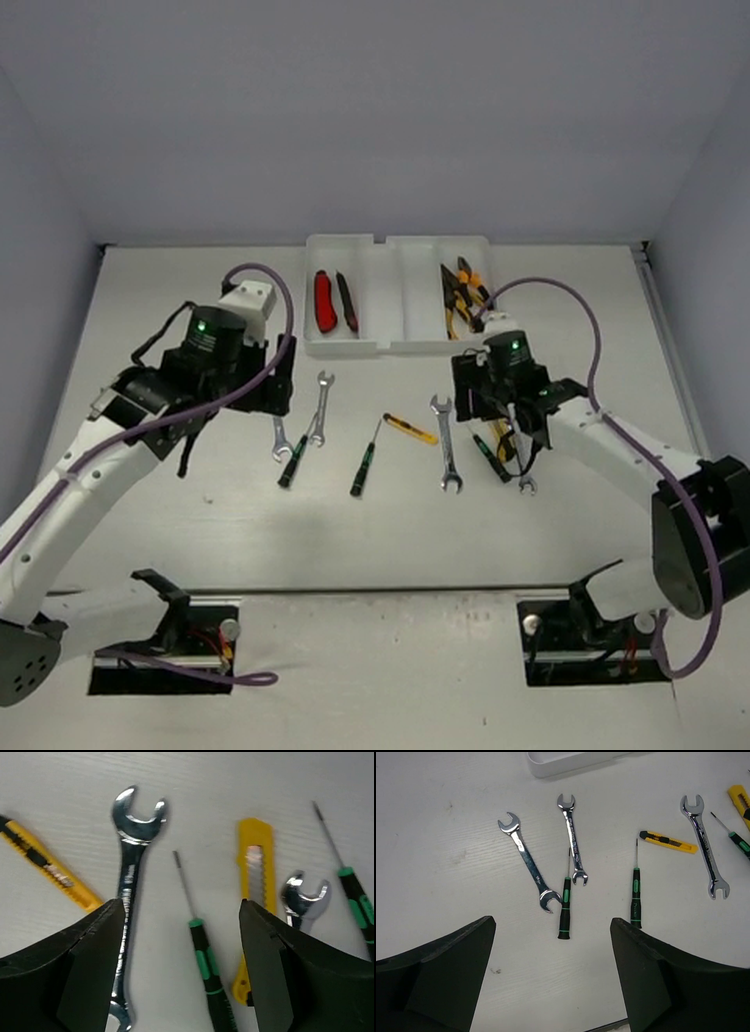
<question>Side offset from my fingertips to the thin screwdriver located at (206, 972)?</question>
<answer>0.017 m to the right</answer>
<question>Given the gripper's current pointing direction, how far ahead of the fingertips is the long wrench located at (130, 865)?
a. 0.100 m
b. 0.167 m
c. 0.036 m
d. 0.060 m</question>
<answer>d</answer>
<question>Along the direction of approach, how far does the yellow knife located at (254, 872) lie ahead of the tips?
a. 0.053 m
b. 0.080 m</question>
<answer>a</answer>
